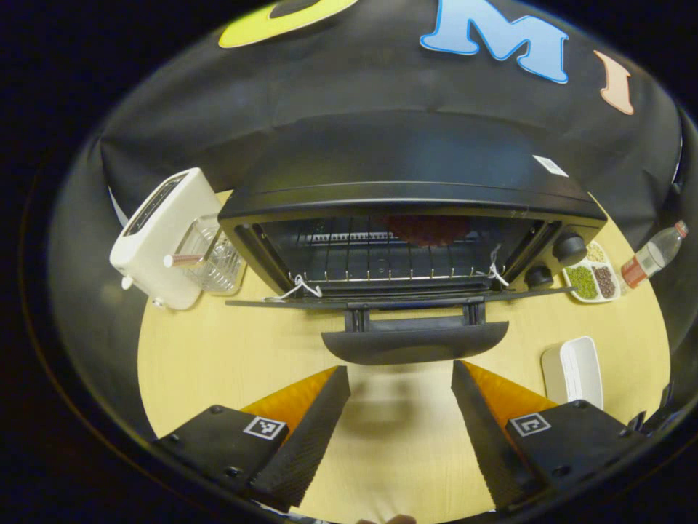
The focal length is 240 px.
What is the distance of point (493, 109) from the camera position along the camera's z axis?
0.300 meters

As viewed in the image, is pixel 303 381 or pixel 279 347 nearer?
pixel 303 381

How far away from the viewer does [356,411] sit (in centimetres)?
21.7

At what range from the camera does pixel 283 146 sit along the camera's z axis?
0.203 m

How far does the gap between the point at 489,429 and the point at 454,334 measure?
0.079 m

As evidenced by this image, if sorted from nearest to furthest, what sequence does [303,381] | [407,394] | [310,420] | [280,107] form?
[310,420] → [303,381] → [407,394] → [280,107]

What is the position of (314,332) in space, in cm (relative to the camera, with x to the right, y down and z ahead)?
(-4.7, 10.1, 28.3)

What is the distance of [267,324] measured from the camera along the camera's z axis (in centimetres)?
30.1

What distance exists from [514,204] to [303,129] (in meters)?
0.243

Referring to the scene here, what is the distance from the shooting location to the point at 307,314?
30.1 centimetres

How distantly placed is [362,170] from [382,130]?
0.310 feet

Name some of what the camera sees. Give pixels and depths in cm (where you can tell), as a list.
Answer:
- wire rack [380, 255]
- wooden table [220, 356]: 27.7 cm

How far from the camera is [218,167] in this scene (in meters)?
0.470

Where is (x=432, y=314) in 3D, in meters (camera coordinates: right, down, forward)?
(0.102, 0.074, 0.270)

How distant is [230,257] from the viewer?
34.0 cm

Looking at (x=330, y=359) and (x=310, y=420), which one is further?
(x=330, y=359)

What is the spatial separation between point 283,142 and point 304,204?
0.448 ft

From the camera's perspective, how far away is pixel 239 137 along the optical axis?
1.317 feet
